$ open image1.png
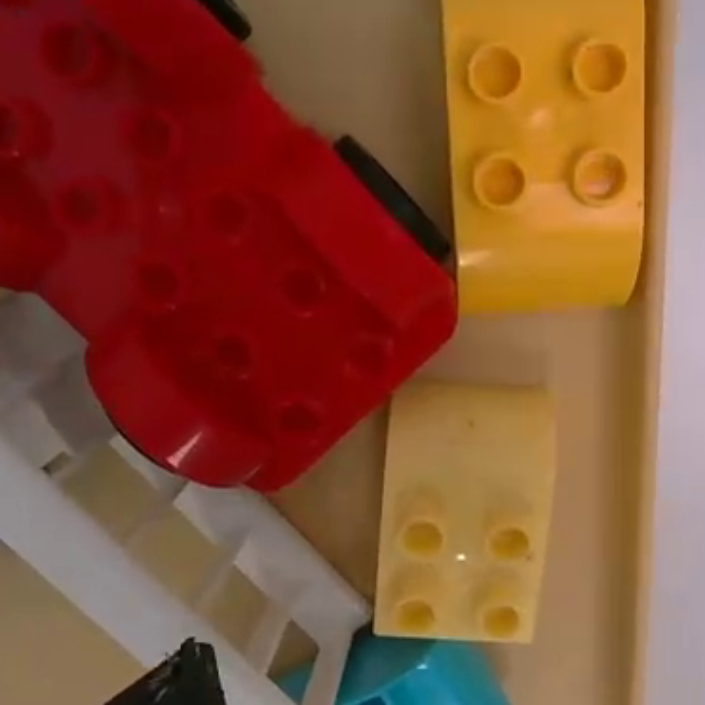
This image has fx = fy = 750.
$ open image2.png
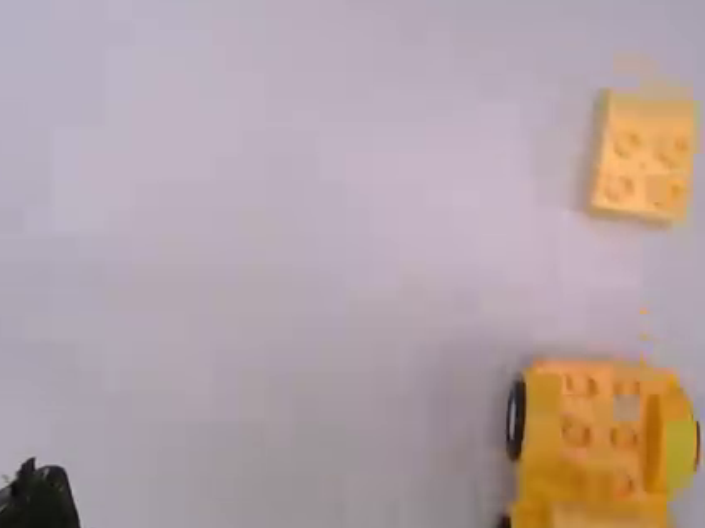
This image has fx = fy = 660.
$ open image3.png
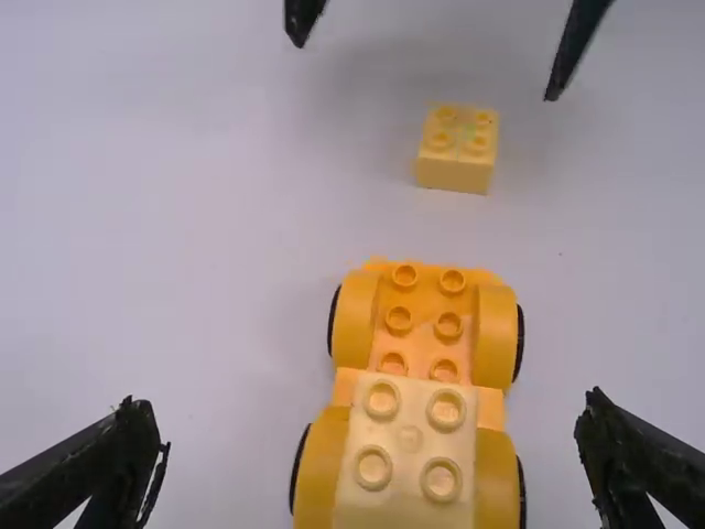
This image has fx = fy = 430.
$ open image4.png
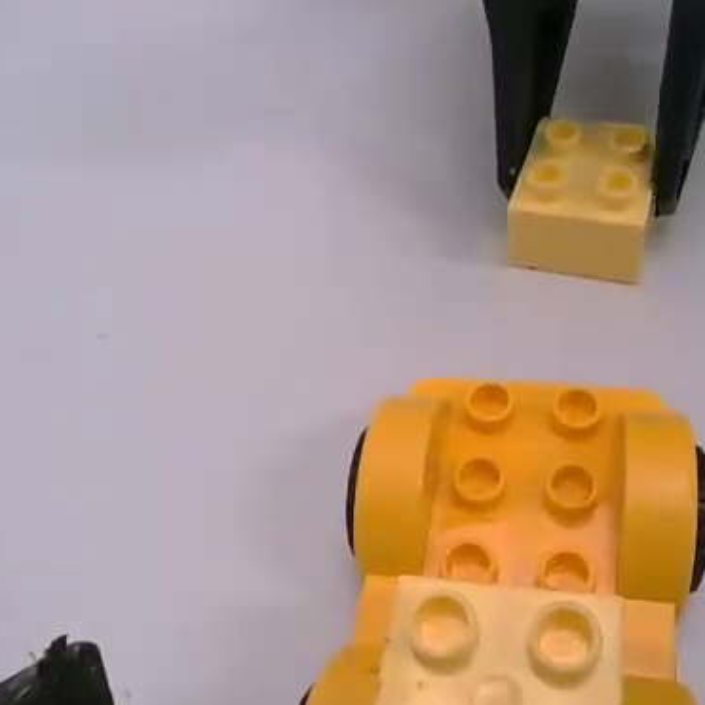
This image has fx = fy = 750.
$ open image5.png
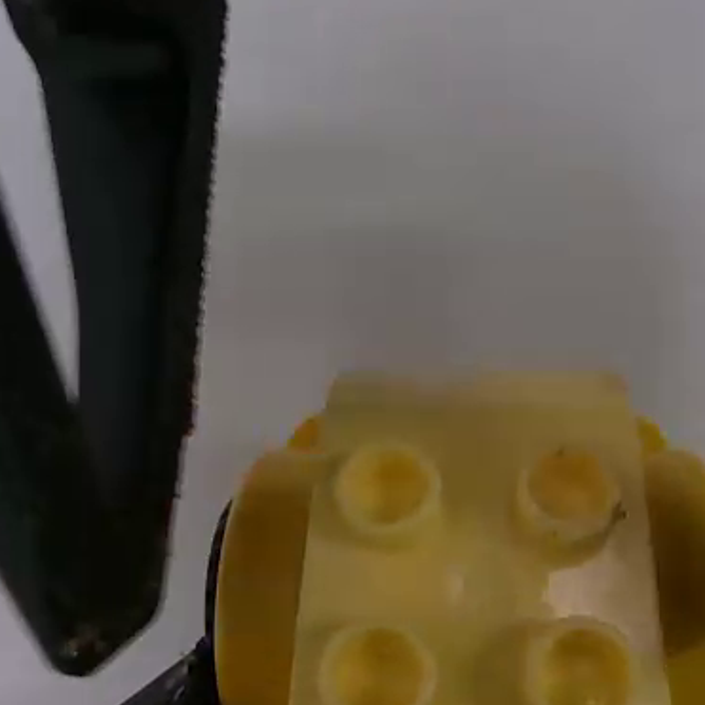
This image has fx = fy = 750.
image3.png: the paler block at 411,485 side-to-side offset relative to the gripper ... Right 11 mm
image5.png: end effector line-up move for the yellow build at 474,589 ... Right 1 mm, then up 27 mm
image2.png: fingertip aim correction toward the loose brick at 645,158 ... Right 89 mm, then up 7 mm
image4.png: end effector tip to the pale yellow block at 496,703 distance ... 5 mm
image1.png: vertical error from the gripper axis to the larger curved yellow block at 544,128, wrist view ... Up 62 mm
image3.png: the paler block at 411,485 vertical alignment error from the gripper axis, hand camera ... Down 17 mm
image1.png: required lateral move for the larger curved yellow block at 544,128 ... Right
